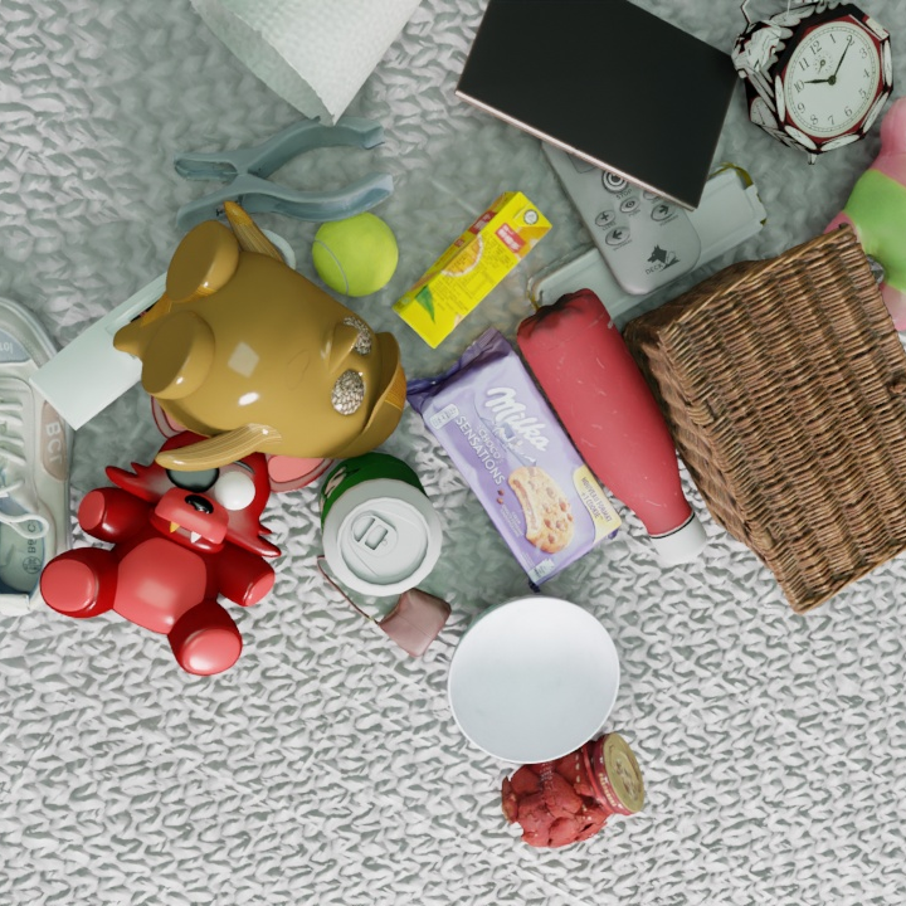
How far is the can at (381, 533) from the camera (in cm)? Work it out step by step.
Edges: (380, 452), (380, 596)
Physical span parallel to the image plane ≈ 11.2 cm
Apparent span = 596 - 452 = 144 px
Focal length ≈ 1150 px
Depth = focal length · physical span / apparent span = 1150 · 11.2 / 144 = 89.4 cm
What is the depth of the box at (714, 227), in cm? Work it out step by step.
Edges: (531, 306), (749, 174)
Physical span parallel to the image plane ≈ 20.9 cm
Apparent span = √((749 - 531)² + (306 - 174)²) = 255 px
Depth = focal length · physical span / apparent span = 1150 · 20.9 / 255 = 94.3 cm
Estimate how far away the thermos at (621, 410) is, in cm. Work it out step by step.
Edges: (548, 305), (693, 561)
Physical span parallel to the image plane ≈ 23.6 cm
Apparent span = √((693 - 548)² + (561 - 305)²) = 294 px
Depth = focal length · physical span / apparent span = 1150 · 23.6 / 294 = 92.3 cm
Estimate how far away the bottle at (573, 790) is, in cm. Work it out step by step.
Edges: (506, 819), (640, 767)
Physical span parallel to the image plane ≈ 12.4 cm
Apparent span = √((640 - 506)² + (819 - 767)²) = 144 px
Depth = focal length · physical span / apparent span = 1150 · 12.4 / 144 = 99.0 cm
